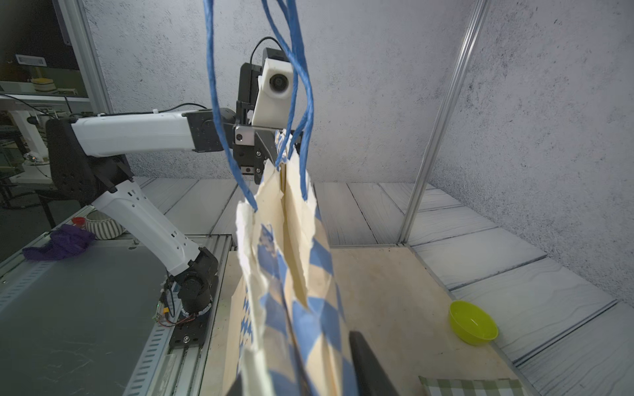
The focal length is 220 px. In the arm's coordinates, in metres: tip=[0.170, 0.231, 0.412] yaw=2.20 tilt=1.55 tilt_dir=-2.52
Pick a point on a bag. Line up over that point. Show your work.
Bag: at (292, 274)
Going straight down, the gripper lands at: (314, 337)
Error right in the picture ≈ -0.012 m
Error up in the picture ≈ 0.014 m
Picture right, in the arm's axes = (cos(yaw), sin(yaw)) = (cos(2.20), sin(2.20)) = (-0.589, 0.808)
Picture up, in the arm's axes = (-sin(yaw), cos(yaw)) = (-0.808, -0.589)
Move = error right × picture right + error up × picture up = -0.012 × (-0.589, 0.808) + 0.014 × (-0.808, -0.589) = (-0.004, -0.018) m
Target = tip + move = (0.170, 0.231) + (-0.004, -0.018) = (0.166, 0.213) m
Distance to move = √((-0.004)² + (-0.018)²) = 0.018 m
Lined up before moving (within 0.02 m)? 0.018 < 0.02, so yes
